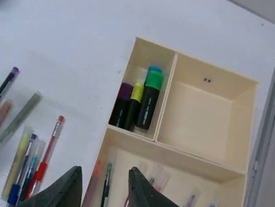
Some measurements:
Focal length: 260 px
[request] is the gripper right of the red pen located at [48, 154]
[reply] yes
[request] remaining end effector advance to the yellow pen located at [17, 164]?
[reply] around 0.146 m
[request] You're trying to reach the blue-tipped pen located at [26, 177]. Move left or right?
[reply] left
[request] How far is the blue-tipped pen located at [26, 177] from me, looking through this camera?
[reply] around 0.398 m
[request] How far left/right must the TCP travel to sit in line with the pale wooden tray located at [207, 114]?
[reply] right by 0.179 m
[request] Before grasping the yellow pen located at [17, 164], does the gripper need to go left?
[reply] yes
